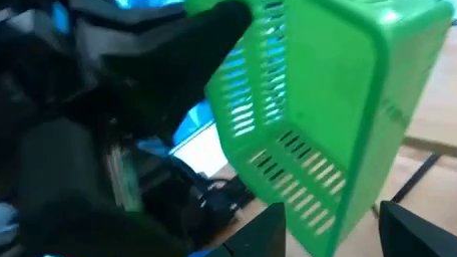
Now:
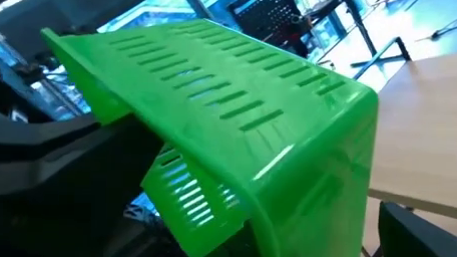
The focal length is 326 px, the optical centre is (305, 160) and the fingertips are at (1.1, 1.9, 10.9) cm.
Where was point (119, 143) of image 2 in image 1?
[210, 30]
